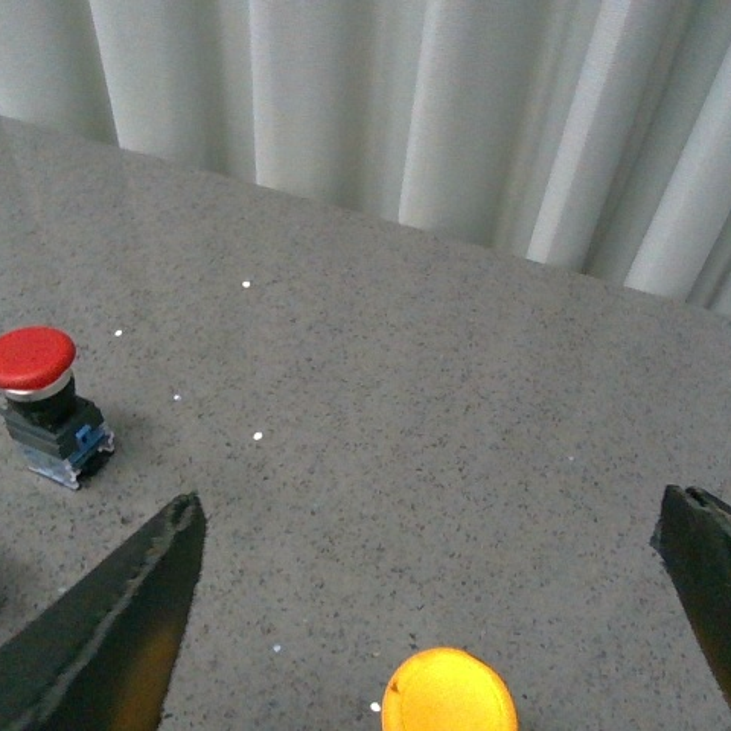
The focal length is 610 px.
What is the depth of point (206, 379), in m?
0.370
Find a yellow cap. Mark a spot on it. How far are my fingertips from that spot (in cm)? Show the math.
Where the fingertips would meet: at (410, 508), depth ≈ 10.0 cm
Yellow cap: at (450, 693), depth ≈ 17.5 cm
Ahead = object depth - fingertip depth = 17.5 - 10.0 = 7.5 cm
Right of the fingertips ≈ 1.7 cm
Down from the fingertips ≈ 7.1 cm
Distance = sqrt(ahead^2 + right^2 + down^2) = sqrt(7.5^2 + 1.7^2 + 7.1^2) = 10.5 cm
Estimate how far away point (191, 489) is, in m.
0.311
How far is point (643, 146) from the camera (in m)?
0.452
